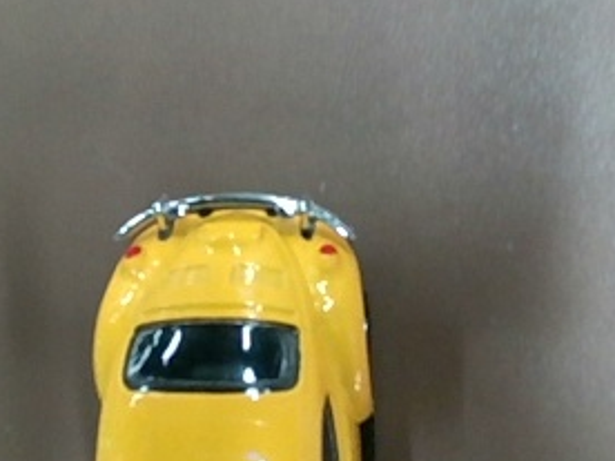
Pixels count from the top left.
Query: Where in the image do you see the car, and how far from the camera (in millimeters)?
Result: 228,422, 116 millimetres
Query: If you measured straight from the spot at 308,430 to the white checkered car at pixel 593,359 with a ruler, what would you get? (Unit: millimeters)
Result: I can't answer that: there isn't a white checkered car in the photo.
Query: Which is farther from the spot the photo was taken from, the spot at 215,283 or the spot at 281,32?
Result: The spot at 281,32, by depth.
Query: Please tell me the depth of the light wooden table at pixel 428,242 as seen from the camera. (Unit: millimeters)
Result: I don't see any light wooden table in this image.
